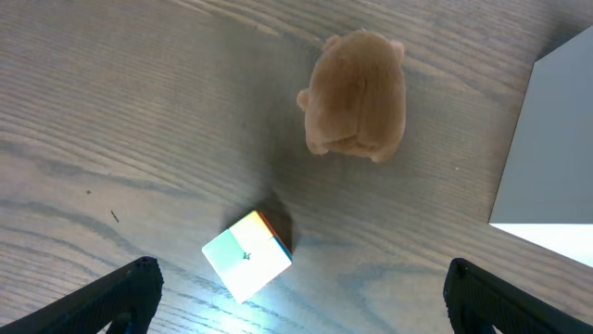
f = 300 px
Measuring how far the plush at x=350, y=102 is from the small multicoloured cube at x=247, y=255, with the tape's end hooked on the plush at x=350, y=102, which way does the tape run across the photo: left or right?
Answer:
Left
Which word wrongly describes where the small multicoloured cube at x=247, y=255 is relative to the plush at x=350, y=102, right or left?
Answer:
Right
